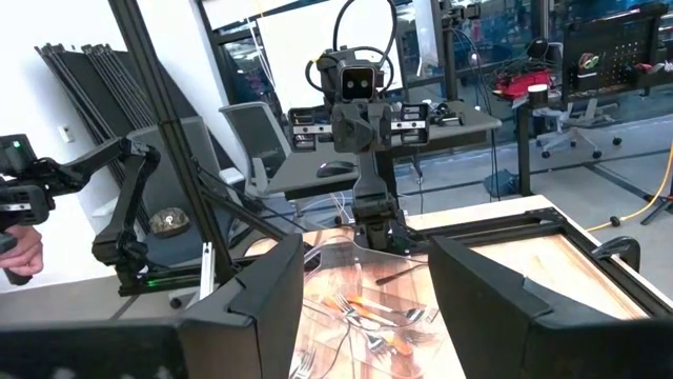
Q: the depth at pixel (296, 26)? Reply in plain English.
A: Its depth is about 3.07 m.
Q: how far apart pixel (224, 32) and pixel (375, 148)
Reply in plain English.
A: I'd say 3.57 m.
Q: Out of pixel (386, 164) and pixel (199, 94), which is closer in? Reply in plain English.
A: Pixel (386, 164) is nearer.
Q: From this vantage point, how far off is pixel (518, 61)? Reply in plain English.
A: 2.59 m.
